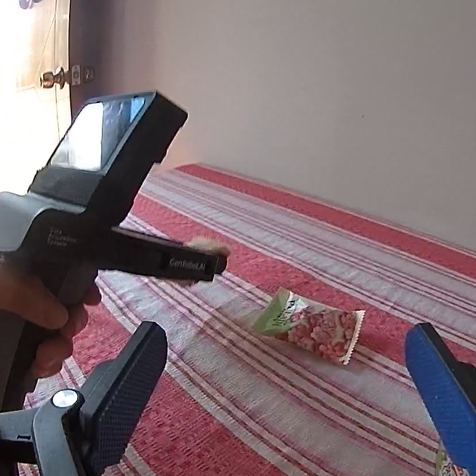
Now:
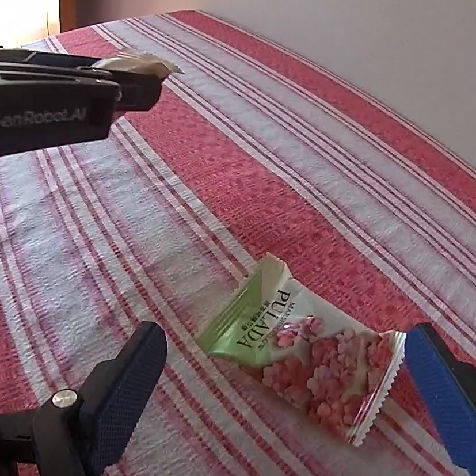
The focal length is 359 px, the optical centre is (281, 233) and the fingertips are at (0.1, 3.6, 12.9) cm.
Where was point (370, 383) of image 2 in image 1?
[347, 336]
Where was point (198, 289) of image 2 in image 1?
[247, 313]
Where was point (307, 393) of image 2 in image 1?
[312, 340]
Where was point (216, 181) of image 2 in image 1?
[244, 267]
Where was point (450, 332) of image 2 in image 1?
[399, 315]
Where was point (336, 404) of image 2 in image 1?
[329, 346]
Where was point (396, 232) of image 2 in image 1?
[356, 274]
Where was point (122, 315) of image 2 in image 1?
[208, 329]
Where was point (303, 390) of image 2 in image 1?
[309, 338]
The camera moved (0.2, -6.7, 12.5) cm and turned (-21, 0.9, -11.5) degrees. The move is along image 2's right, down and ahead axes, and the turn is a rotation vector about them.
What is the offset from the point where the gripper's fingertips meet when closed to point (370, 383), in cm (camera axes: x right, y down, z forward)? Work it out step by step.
Same point in image 1: (347, 336)
Lens distortion: significant, but it mostly cancels in the depth
Without the rotation = (347, 336) rotated by (21, -0.9, 11.5) degrees = (331, 212)
Shift in y = 212 - 383 = -171 px
Pixels from centre = 212 - 233 = -21 px
Depth = (focal length * move down - pixels from centre * move ahead) / shift = (359 * (-6.7) - (-21) * 12.5) / (-171) = (-2405.3 - (-262.5)) / (-171) = -2142.8 / (-171) = 12.5 cm
Right of the camera ~ 3.4 cm
Down from the camera ~ 5.8 cm
From the fingertips = (right, down, depth) - fingertips = (3.4, 5.8, 12.5) - (0.1, 3.6, 12.9) = (3.3, 2.2, -0.4) cm
Between the fingers? no
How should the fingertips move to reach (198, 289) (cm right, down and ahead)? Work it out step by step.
Same point in image 1: (247, 313)
Lens distortion: small
Without the rotation = (247, 313) rotated by (21, -0.9, 11.5) degrees = (240, 172)
Shift in y = 172 - 289 = -117 px
Pixels from centre = 172 - 233 = -61 px
Depth = (focal length * move down - pixels from centre * move ahead) / shift = (359 * (-6.7) - (-61) * 12.5) / (-117) = (-2405.3 - (-762.5)) / (-117) = -1642.8 / (-117) = 14.0 cm
Right of the camera = (x - centre x) * depth / focal length = (198 - 281) * 14.0 / 359 = -3.2 cm
Down from the camera = (y - centre y) * depth / focal length = (289 - 233) * 14.0 / 359 = 2.2 cm
From the fingertips = (right, down, depth) - fingertips = (-3.2, 2.2, 14.0) - (0.1, 3.6, 12.9) = (-3.3, -1.4, 1.1) cm
Between the fingers? no
